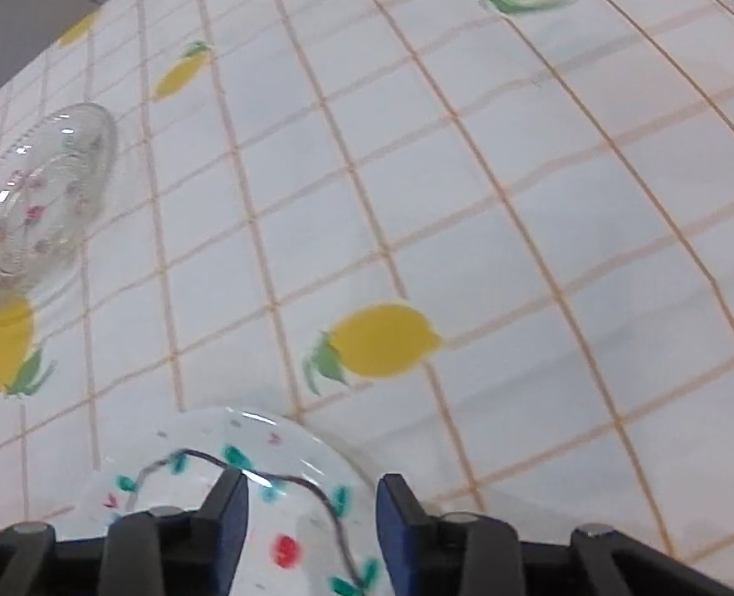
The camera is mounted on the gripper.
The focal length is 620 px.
Prompt: Can you tell me which is farther away, the point at <121, 353> or the point at <122, 114>?
A. the point at <121, 353>
B. the point at <122, 114>
Response: B. the point at <122, 114>

Prompt: Can you tell me which is farther away, the point at <2, 183> or the point at <193, 403>?
A. the point at <2, 183>
B. the point at <193, 403>
Response: A. the point at <2, 183>

Prompt: Can you tell me which is farther away, the point at <178, 328> or the point at <560, 500>?
A. the point at <178, 328>
B. the point at <560, 500>
Response: A. the point at <178, 328>

Prompt: What distance separates the point at <725, 340> from the camera?
A. 0.043 m
B. 0.185 m
C. 0.114 m
D. 0.070 m
Response: B. 0.185 m

Prompt: What is the distance between the point at <2, 183> and the point at <178, 328>, measured point to point?
A. 0.232 m
B. 0.632 m
C. 0.383 m
D. 0.140 m
Response: A. 0.232 m

